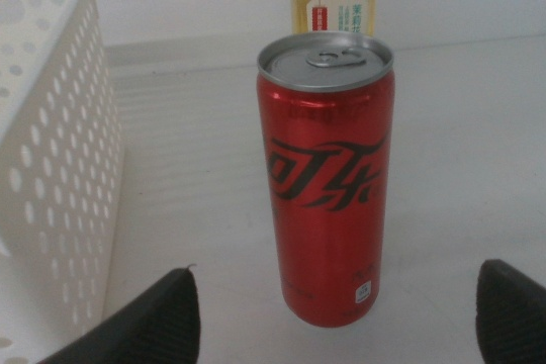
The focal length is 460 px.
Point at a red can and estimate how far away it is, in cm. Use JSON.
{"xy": [326, 177], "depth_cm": 18.6}
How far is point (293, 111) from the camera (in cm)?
17.0
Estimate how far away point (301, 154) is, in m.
0.180
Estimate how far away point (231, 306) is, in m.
0.270
